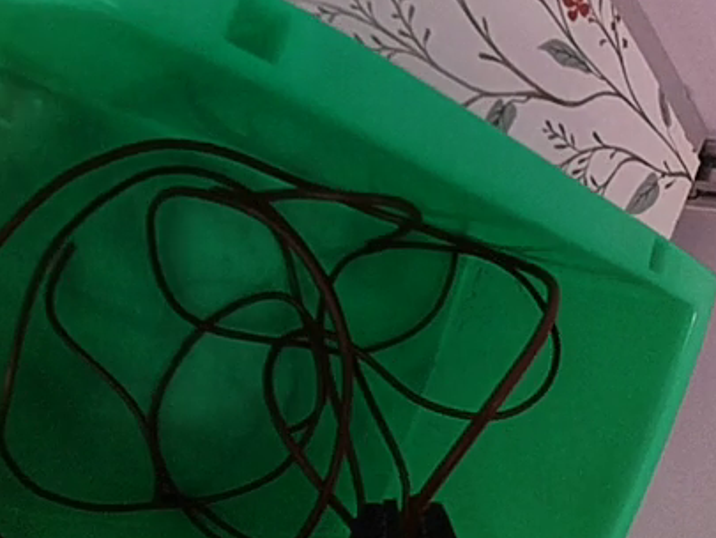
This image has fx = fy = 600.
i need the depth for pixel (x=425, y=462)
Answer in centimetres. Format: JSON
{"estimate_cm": 17.4}

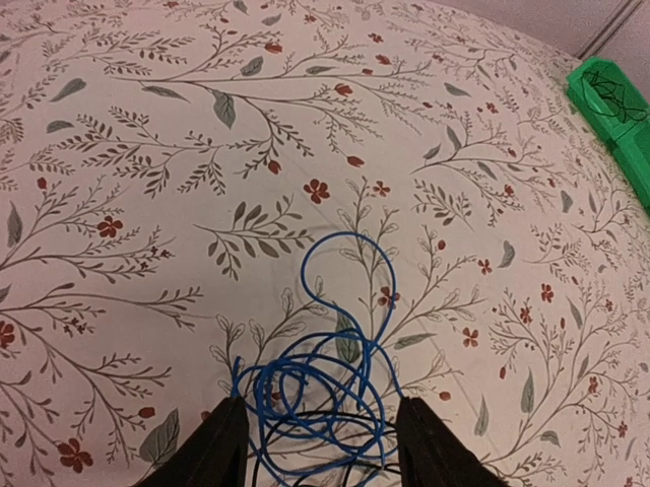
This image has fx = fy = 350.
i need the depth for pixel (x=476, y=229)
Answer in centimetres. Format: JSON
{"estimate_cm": 23.9}

